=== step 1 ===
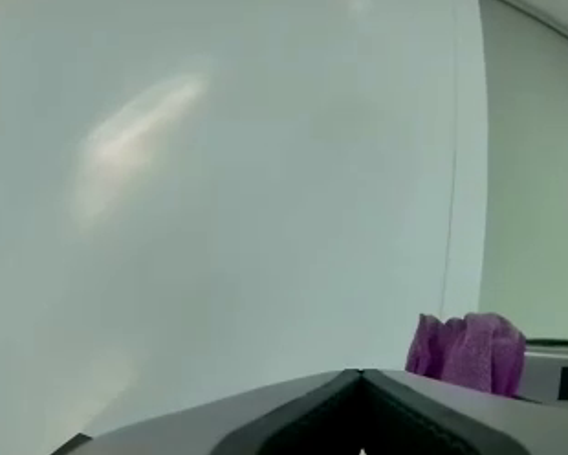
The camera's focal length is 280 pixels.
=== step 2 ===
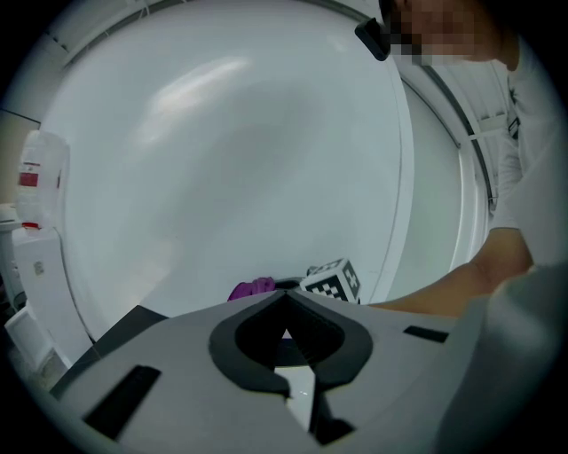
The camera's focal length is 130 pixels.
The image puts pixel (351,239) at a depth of three hundred seventy-nine millimetres.
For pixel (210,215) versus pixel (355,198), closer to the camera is pixel (210,215).
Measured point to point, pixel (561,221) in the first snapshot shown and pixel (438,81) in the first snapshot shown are eight hundred five millimetres apart.
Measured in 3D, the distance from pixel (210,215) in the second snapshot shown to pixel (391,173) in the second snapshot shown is five hundred eighty-eight millimetres.
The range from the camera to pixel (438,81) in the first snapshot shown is six hundred fourteen millimetres.
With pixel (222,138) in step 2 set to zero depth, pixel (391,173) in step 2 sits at one hundred six millimetres.
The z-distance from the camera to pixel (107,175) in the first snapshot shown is six hundred twenty-two millimetres.
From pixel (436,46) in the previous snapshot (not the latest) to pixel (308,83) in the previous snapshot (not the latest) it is four hundred three millimetres.
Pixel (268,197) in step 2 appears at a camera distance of three hundred eighteen millimetres.
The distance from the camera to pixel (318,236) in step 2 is three hundred fifty-six millimetres.
